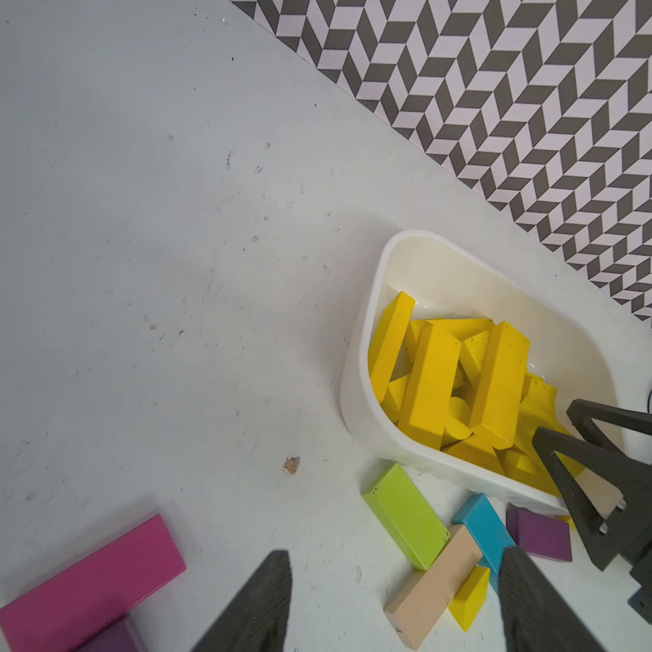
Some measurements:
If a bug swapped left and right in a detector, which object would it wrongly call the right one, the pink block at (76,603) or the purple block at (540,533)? the pink block
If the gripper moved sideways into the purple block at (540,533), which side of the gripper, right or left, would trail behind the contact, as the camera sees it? left
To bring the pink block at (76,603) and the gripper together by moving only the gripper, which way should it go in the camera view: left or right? left
